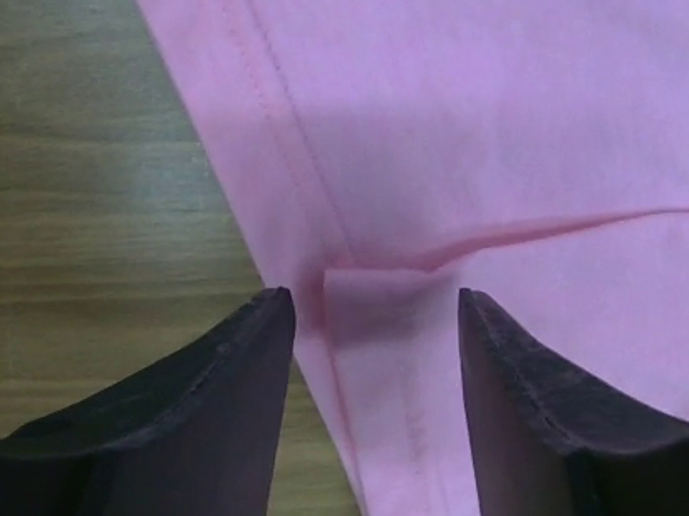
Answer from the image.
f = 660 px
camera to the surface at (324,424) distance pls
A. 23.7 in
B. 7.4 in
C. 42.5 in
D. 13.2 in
B
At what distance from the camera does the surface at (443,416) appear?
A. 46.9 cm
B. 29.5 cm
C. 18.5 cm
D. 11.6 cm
C
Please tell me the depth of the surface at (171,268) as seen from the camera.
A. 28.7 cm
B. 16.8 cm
B
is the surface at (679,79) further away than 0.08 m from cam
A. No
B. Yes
B
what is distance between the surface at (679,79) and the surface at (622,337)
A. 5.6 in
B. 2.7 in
B
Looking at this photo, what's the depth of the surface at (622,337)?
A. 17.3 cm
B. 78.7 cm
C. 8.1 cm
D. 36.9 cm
A
